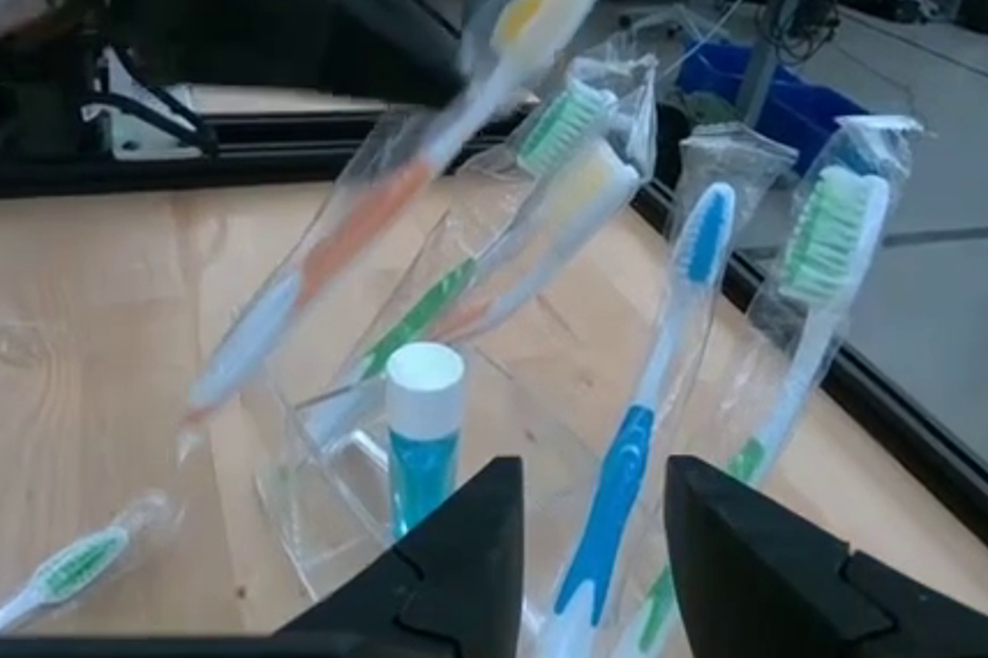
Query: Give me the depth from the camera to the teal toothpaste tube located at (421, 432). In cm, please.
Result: 21.2 cm
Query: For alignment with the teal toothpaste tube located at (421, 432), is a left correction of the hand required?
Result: Yes
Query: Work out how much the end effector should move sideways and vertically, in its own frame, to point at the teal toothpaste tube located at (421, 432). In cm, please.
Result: Left: 3.9 cm, down: 3.9 cm
